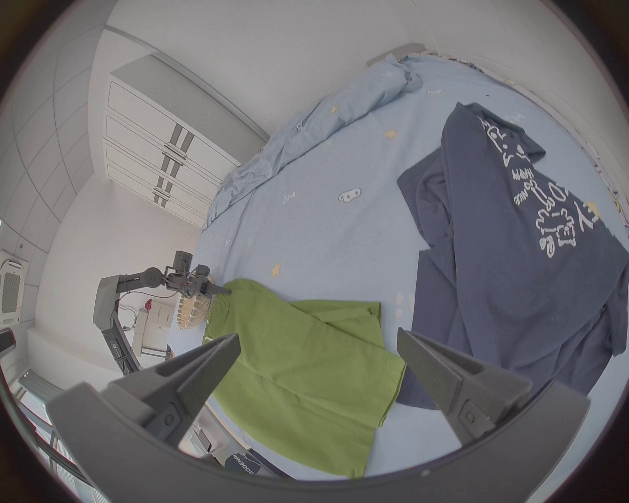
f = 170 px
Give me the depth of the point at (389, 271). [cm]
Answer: Approximately 23.0 cm
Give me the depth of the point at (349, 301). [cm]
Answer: Approximately 24.2 cm
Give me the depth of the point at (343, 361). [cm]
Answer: Approximately 21.0 cm
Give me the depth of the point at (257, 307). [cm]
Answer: Approximately 34.7 cm
